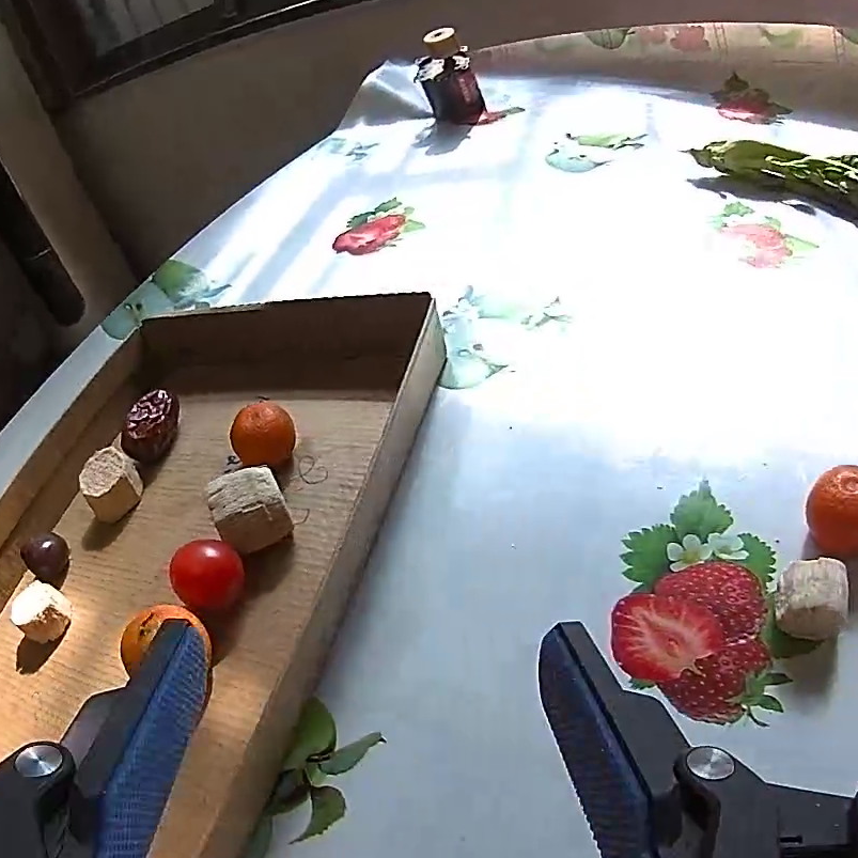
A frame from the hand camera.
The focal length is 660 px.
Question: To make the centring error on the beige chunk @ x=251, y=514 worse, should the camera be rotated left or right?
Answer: right

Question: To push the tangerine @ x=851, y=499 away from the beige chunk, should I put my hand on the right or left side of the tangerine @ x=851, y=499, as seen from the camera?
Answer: left

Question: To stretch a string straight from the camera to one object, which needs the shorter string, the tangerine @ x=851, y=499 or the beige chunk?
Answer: the tangerine

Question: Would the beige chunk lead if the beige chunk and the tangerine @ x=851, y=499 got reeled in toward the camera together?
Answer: no

